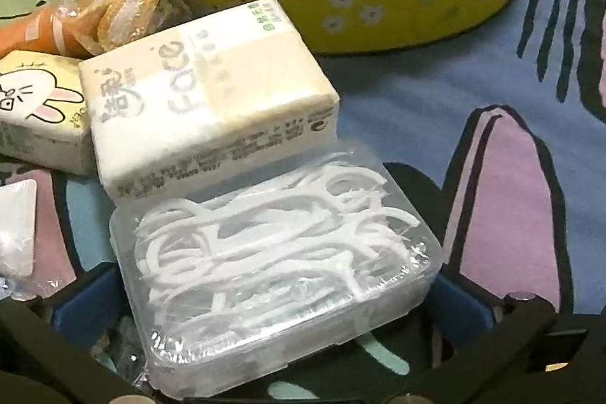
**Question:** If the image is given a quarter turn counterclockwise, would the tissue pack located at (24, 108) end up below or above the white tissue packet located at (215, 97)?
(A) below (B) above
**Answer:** A

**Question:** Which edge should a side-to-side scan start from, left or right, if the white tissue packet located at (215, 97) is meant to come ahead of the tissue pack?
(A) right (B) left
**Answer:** A

